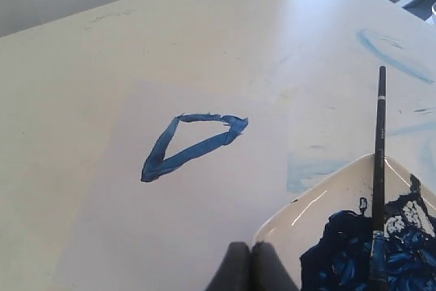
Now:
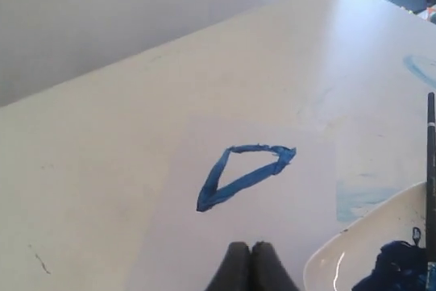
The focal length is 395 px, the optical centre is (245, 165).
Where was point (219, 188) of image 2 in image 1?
[166, 158]
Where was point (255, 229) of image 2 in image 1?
[203, 200]
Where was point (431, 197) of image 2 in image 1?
[378, 168]
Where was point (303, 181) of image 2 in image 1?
[254, 152]
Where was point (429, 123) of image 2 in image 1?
[379, 97]
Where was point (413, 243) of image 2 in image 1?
[359, 213]
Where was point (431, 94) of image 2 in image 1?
[382, 68]
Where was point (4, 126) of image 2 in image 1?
out of view
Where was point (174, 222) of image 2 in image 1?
[117, 193]
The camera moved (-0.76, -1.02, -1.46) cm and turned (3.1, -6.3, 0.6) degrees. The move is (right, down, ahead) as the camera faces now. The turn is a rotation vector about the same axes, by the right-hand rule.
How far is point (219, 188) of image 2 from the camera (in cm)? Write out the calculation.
Match in image 1: (166, 158)
Lens distortion: small
With the camera's turn undone = (166, 158) rotated by (-3.1, 6.3, -0.6) degrees = (210, 180)
Parallax in x = 210 - 219 = -9 px, too small to triangulate
Estimated depth ~ 47.1 cm
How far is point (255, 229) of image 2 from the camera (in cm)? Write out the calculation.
Match in image 1: (203, 200)
Lens distortion: small
With the camera's turn undone = (203, 200) rotated by (-3.1, 6.3, -0.6) degrees = (247, 222)
Parallax in x = 247 - 255 = -8 px, too small to triangulate
Estimated depth ~ 43.5 cm
